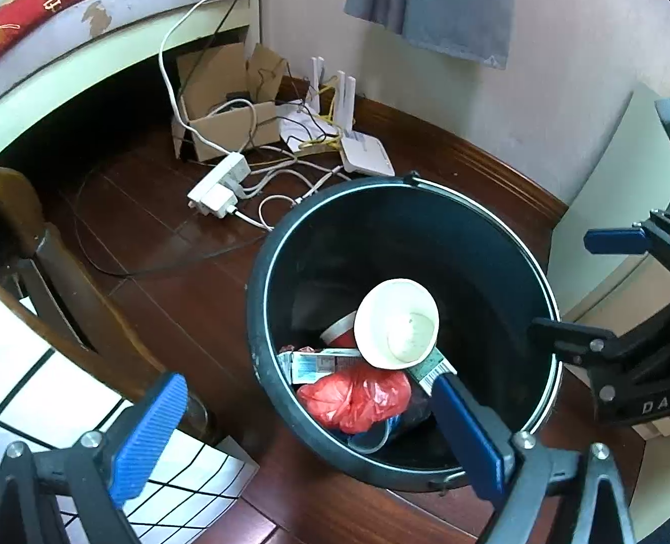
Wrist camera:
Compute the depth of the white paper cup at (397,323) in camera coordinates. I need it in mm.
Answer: Roughly 248 millimeters from the viewpoint.
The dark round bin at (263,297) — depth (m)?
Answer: Looks like 0.188 meters.
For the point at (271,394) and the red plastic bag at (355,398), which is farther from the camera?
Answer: The red plastic bag at (355,398) is more distant.
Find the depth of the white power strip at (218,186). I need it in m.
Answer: The depth is 0.515 meters.
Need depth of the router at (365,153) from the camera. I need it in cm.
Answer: The depth is 62.9 centimeters.
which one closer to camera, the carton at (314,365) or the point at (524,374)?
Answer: The point at (524,374), it seems.
